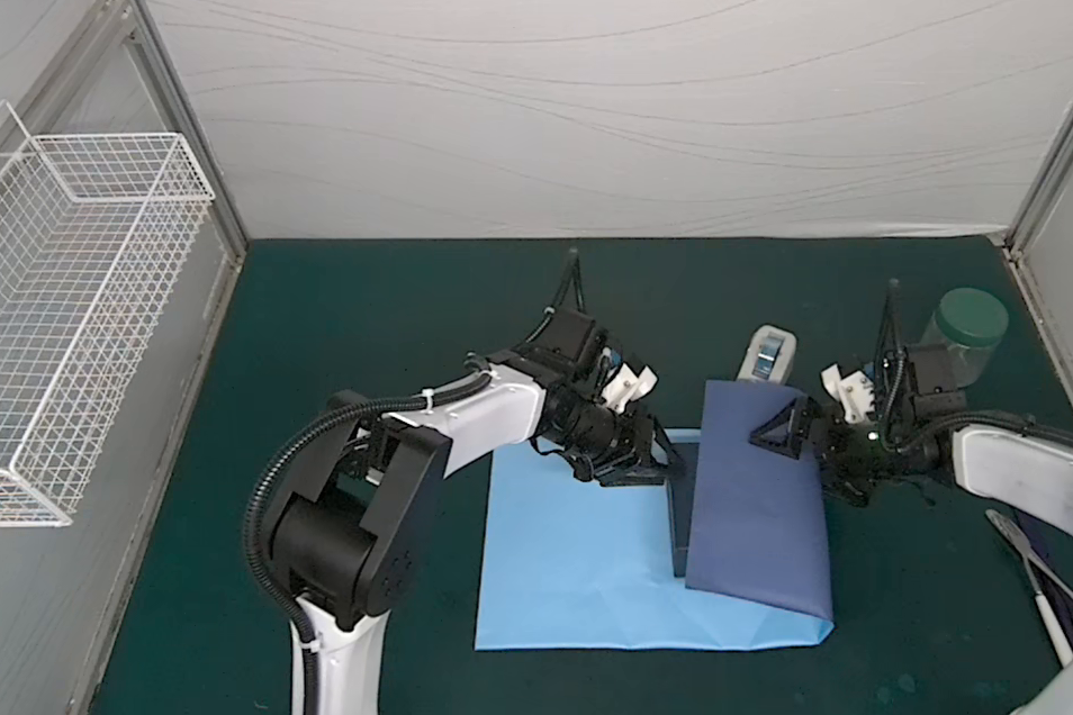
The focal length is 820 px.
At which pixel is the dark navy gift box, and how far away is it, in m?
(681, 485), 0.913 m
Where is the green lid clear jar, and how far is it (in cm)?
(970, 323), 100.9 cm
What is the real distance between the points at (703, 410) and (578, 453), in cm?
19.3
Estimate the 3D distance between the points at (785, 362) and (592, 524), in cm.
32.3
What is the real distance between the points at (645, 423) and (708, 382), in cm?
15.9
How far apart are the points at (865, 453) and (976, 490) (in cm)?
15.1
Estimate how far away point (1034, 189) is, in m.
1.208
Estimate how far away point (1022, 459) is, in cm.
61.9
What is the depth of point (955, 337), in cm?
101.6
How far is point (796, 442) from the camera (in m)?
0.853
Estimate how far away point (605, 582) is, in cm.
90.1
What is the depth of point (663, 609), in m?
0.896
